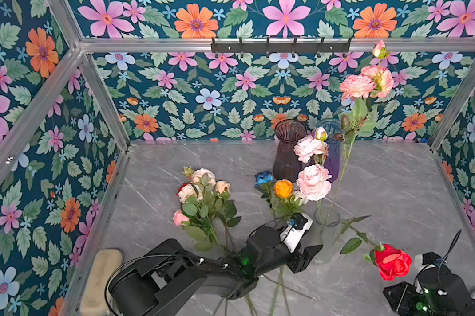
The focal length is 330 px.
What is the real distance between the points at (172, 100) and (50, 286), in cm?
65.5
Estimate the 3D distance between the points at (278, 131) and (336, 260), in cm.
41.4
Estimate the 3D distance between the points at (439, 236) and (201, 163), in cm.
80.2
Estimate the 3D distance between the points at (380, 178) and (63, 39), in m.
1.060
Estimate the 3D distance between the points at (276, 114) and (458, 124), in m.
0.635
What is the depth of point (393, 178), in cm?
111.5
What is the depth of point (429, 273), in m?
0.586
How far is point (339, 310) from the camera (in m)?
0.846
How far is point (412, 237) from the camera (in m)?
0.992
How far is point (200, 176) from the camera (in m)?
1.011
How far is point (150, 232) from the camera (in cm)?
99.0
